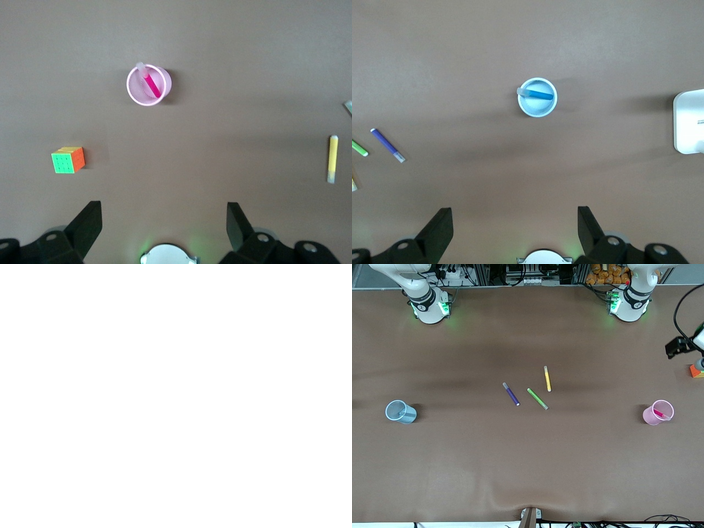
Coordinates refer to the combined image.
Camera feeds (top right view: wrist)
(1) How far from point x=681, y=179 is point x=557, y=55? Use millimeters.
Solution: 501 mm
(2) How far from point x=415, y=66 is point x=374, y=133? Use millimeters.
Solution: 249 mm
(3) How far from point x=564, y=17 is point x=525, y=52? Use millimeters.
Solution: 126 mm
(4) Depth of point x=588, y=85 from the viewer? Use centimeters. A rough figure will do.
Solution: 56 cm
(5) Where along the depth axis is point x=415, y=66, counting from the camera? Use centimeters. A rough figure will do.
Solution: 59 cm
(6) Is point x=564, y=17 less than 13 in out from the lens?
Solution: No
